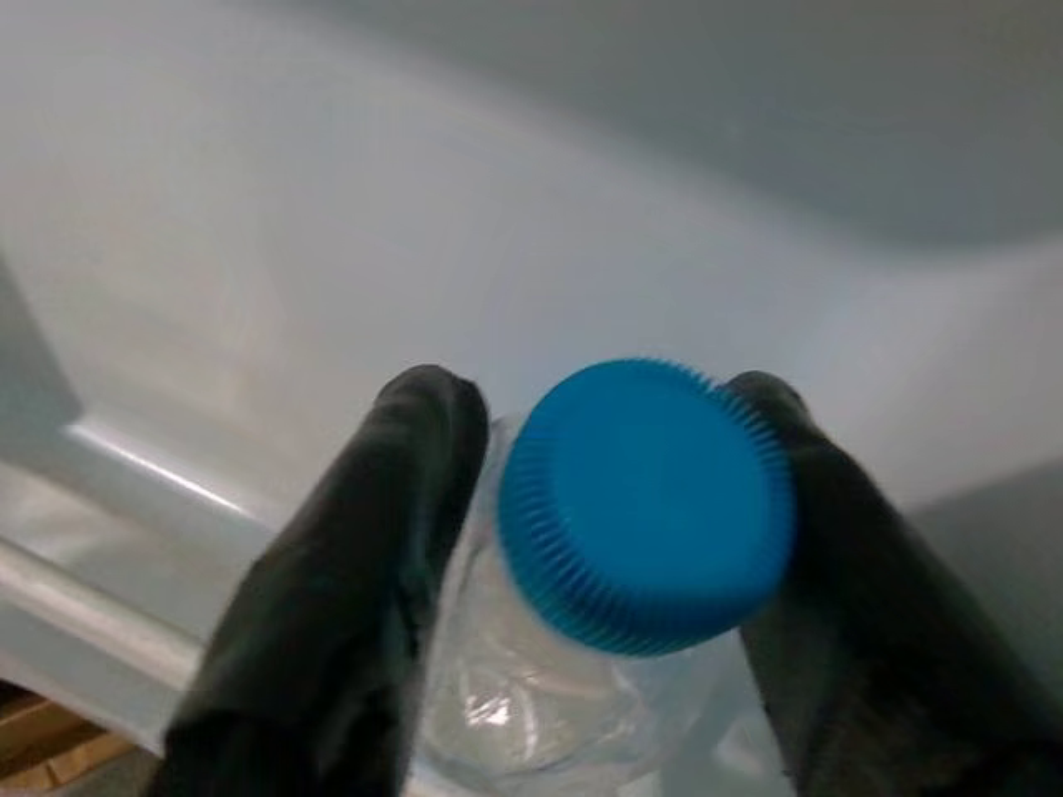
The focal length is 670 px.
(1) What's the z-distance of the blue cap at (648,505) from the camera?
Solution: The camera is 2.6 in from the blue cap at (648,505).
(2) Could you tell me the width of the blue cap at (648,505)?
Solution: Looks like 1.2 in.
